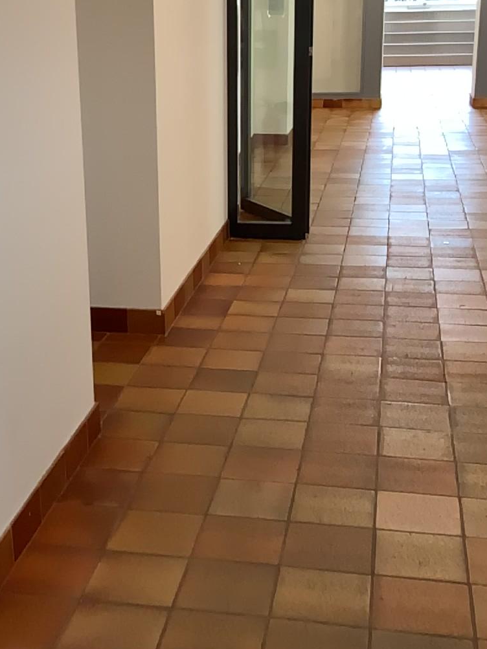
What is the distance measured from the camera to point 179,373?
4293 millimetres

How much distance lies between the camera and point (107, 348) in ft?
14.9

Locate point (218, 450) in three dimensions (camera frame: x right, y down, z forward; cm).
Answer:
(-9, 44, 361)

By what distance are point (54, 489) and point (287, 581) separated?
2.87 feet

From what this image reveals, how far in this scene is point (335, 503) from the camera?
3247mm

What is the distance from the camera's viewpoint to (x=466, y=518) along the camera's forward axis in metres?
3.16

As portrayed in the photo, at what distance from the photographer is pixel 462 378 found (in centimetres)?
426

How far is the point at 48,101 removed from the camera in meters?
3.10

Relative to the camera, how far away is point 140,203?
4600 millimetres

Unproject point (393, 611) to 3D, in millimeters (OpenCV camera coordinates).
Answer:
(382, 732, 2710)

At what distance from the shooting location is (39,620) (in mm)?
2640

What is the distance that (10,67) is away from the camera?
2.75 metres

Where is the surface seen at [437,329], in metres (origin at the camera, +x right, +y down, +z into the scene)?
(0.89, 0.02, 4.81)
